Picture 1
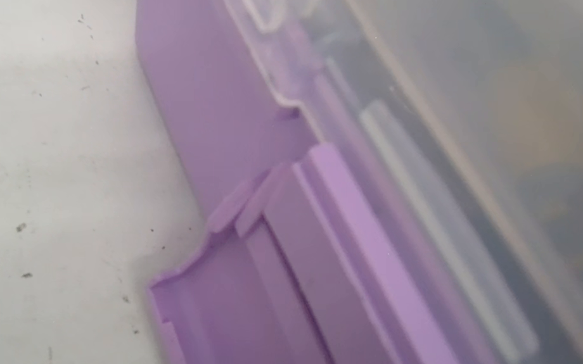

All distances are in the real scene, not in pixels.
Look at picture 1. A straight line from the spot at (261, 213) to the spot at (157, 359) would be 59 millimeters long.
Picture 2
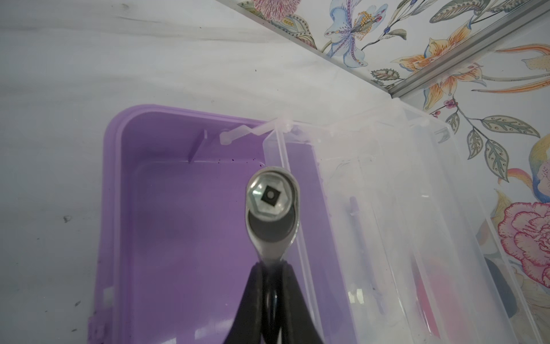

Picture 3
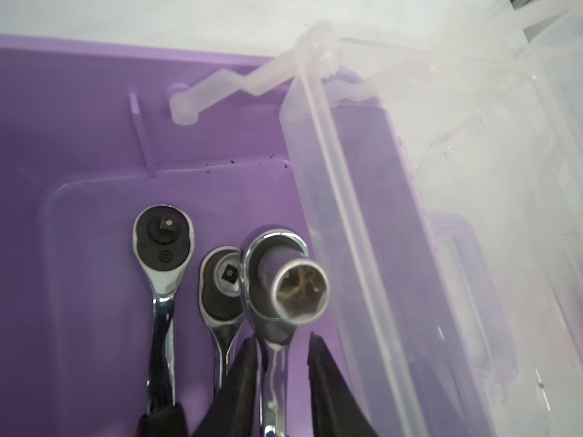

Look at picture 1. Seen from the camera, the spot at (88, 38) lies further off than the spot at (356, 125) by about 82 millimeters.
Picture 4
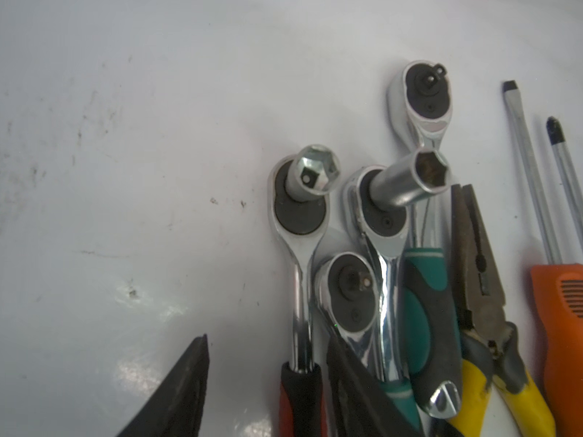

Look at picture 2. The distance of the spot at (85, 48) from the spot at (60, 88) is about 45 millimeters.
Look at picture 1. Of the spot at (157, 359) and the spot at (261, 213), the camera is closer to the spot at (261, 213).
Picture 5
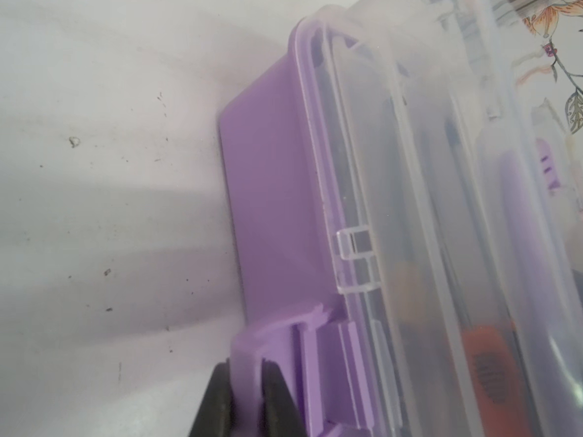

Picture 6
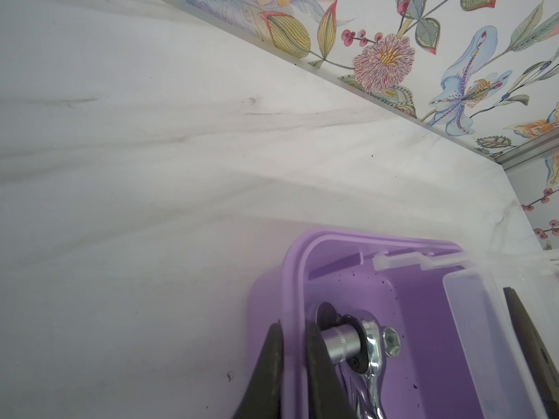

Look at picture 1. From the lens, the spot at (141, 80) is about 150 millimeters away.
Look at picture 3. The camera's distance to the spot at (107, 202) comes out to 120 millimeters.
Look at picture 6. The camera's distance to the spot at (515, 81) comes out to 357 millimeters.
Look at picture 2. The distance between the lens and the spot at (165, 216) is 166 millimeters.
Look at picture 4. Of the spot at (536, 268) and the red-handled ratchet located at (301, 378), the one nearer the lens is the red-handled ratchet located at (301, 378).
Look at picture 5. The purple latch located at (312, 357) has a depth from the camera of 120 millimeters.
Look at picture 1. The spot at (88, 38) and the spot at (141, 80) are 25 millimeters apart.
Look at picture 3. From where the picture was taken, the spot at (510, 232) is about 251 millimeters away.
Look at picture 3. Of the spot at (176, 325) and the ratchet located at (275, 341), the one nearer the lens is the ratchet located at (275, 341).
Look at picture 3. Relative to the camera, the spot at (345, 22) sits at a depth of 224 millimeters.
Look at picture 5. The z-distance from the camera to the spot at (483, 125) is 110 millimeters.
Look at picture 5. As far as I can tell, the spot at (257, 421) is 78 millimeters from the camera.
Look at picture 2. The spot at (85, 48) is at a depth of 171 millimeters.
